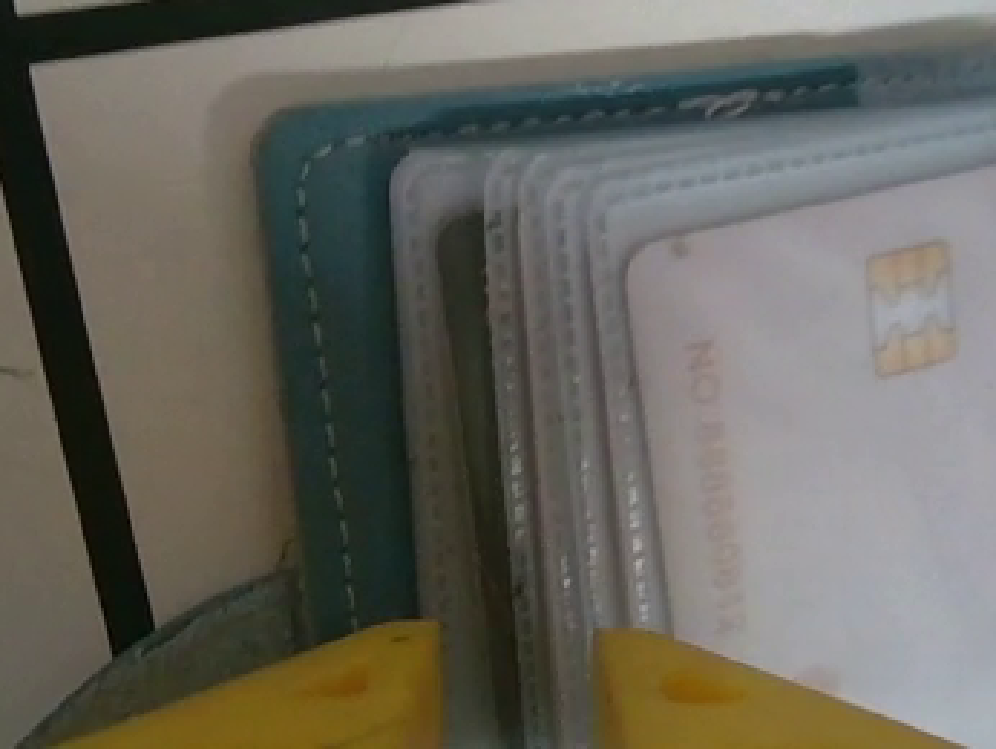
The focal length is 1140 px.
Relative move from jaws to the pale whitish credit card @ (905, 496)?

right: 3.5 centimetres; up: 0.7 centimetres; forward: 1.5 centimetres

